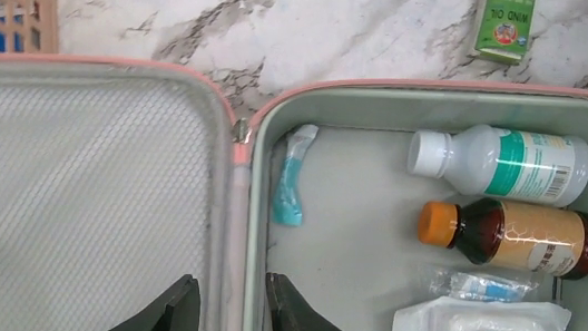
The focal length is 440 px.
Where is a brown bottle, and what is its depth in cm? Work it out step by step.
Location: (556, 242)
Edge pixels: (505, 267), (515, 202)
Span in pixels = sqrt((515 - 505)^2 + (267 - 202)^2) = 66 px
True span ≈ 4.1 cm
Distance = focal length * true span / span in pixels = 440 * 4.1 / 66 = 27.3 cm
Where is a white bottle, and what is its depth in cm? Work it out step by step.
Location: (484, 161)
Edge pixels: (495, 195), (503, 130)
Span in pixels = sqrt((503 - 495)^2 + (195 - 130)^2) = 65 px
True span ≈ 4.0 cm
Distance = focal length * true span / span in pixels = 440 * 4.0 / 65 = 27.1 cm
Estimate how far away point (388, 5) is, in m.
0.32
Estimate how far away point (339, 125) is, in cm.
30.5
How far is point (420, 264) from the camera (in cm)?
30.7
